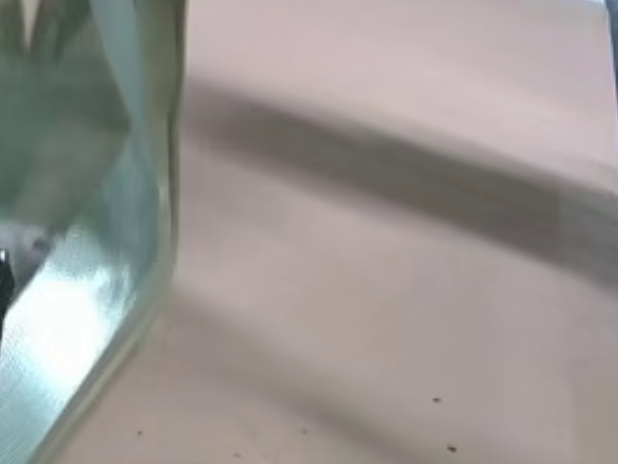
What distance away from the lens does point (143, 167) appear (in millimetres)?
256

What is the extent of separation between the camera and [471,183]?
415mm

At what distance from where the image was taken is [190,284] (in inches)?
12.82

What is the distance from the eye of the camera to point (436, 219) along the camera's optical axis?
0.387 m

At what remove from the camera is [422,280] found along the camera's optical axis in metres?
0.354

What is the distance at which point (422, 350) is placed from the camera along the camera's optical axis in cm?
32.2

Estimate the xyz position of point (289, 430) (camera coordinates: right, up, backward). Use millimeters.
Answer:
(-6, -60, -281)

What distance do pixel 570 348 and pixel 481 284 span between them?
41 mm

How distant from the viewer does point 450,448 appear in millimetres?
287

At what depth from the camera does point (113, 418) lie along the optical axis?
27.1 centimetres

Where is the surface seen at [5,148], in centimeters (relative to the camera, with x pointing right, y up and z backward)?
(-8.2, 2.3, -24.6)

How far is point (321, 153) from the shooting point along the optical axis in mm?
414

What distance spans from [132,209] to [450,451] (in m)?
0.122

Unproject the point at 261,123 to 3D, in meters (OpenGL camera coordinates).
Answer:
(-0.022, 0.050, -0.425)
